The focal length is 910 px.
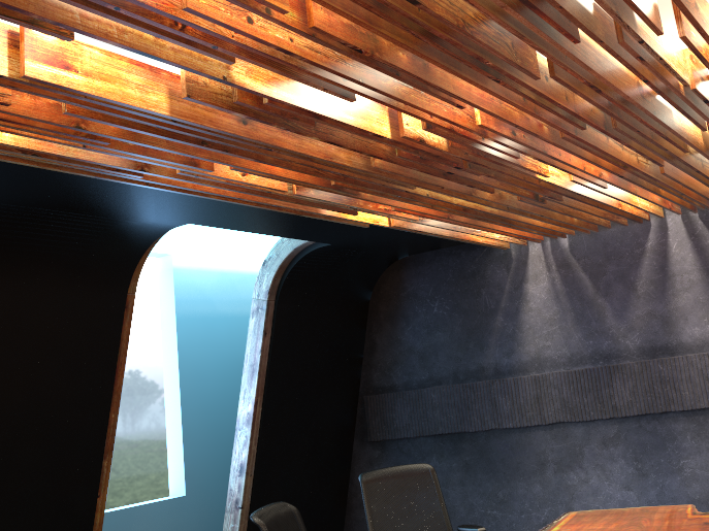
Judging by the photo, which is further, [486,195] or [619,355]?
[619,355]

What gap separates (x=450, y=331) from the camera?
8975mm

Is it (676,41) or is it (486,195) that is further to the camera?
(486,195)

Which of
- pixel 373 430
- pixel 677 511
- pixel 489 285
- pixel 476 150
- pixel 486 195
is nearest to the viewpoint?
pixel 476 150

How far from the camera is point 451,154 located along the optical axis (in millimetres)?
4872

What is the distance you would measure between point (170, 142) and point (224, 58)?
112 cm

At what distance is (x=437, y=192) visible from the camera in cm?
576

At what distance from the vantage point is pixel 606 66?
394 centimetres

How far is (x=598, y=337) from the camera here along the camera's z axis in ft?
26.8

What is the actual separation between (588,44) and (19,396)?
4.32m

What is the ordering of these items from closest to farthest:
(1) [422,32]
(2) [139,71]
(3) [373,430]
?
(1) [422,32] < (2) [139,71] < (3) [373,430]

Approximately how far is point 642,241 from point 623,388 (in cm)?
129

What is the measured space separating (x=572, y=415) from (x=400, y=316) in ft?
6.56

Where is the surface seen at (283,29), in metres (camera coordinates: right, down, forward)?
(-0.26, -0.85, 3.21)

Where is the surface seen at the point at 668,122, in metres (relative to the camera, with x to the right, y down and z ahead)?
(1.71, -0.77, 4.80)

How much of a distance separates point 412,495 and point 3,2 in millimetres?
4597

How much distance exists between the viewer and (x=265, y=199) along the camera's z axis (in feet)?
18.4

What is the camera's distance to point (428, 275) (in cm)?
915

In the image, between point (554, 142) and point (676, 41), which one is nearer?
point (676, 41)

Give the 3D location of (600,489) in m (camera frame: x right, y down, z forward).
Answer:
(2.15, 1.94, 8.08)

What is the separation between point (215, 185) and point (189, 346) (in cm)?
419

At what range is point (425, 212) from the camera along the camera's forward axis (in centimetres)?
644

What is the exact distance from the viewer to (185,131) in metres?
4.05
